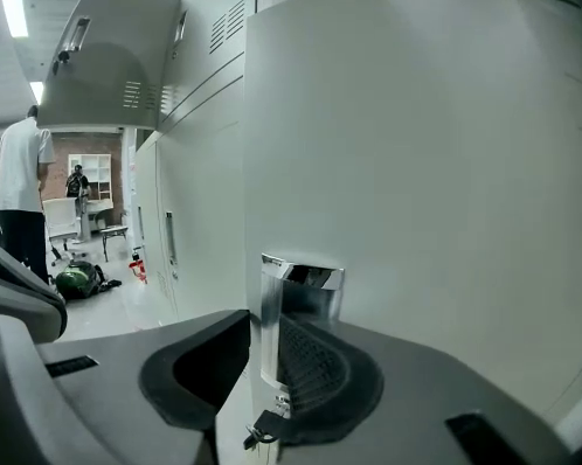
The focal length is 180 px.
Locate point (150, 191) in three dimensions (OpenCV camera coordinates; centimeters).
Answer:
(-32.7, -9.7, 33.2)

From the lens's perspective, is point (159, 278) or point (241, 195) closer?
point (241, 195)

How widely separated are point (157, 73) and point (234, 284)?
1.524ft

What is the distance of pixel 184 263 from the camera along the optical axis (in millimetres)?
268

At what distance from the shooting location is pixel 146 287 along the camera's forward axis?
56.3cm

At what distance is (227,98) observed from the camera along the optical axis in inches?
5.94

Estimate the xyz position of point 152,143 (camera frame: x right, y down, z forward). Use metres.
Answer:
(-0.300, -0.199, 0.293)

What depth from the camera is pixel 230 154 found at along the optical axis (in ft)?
0.529

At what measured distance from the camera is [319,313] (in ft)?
0.358

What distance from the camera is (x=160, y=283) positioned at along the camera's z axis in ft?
1.302

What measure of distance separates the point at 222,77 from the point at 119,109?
0.868 feet

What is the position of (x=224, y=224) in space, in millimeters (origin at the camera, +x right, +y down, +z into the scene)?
(-72, -8, 184)

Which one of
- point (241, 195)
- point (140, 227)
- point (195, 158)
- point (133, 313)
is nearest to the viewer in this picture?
point (241, 195)

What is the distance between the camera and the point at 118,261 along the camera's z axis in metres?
1.629

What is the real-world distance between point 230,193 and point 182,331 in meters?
0.136

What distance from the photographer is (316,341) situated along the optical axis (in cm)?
7.4

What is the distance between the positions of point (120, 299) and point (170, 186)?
1.468 metres

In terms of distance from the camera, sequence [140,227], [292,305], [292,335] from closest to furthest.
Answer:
1. [292,335]
2. [292,305]
3. [140,227]

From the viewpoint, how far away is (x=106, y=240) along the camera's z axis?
1.844m

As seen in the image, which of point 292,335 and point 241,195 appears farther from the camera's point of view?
point 241,195

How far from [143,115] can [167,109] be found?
0.253 ft

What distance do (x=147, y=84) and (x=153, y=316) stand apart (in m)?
0.776

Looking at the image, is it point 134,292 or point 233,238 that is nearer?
point 233,238
